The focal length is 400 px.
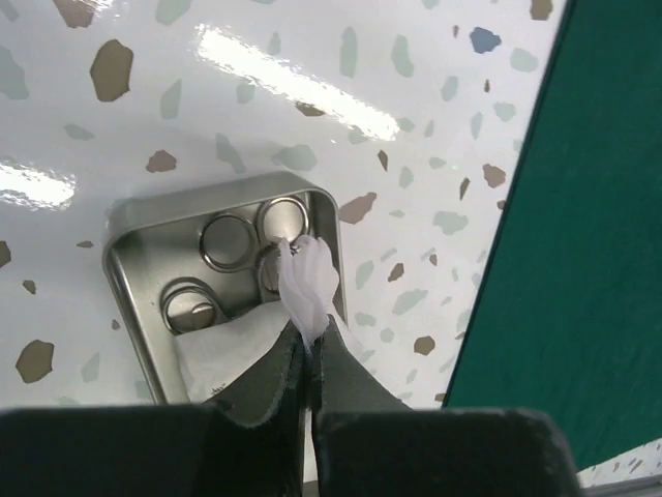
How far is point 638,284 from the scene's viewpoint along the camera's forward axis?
1.152ft

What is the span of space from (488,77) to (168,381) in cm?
21.7

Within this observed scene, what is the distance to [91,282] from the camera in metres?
0.160

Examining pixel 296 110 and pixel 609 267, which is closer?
pixel 296 110

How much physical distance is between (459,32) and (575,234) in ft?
0.568

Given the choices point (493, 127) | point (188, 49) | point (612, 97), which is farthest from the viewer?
point (612, 97)

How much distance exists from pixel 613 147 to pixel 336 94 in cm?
20.6

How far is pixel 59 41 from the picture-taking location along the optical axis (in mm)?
128

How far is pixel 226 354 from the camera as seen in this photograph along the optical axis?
183 mm

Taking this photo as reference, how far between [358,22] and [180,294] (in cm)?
13.8

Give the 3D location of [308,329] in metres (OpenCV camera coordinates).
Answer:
(-0.009, 0.024, 0.123)

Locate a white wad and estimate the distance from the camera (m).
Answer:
(307, 282), 0.135 m

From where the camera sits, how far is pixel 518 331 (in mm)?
299

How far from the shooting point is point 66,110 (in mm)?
135

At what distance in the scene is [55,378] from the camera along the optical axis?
16.8 centimetres

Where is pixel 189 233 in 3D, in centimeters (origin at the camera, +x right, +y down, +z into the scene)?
(-6.2, -0.8, 16.8)

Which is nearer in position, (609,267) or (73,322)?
(73,322)

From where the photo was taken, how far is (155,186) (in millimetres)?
156

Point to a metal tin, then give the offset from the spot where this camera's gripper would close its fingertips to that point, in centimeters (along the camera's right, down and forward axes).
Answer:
(141, 274), offset (-7.3, -1.5, 1.8)
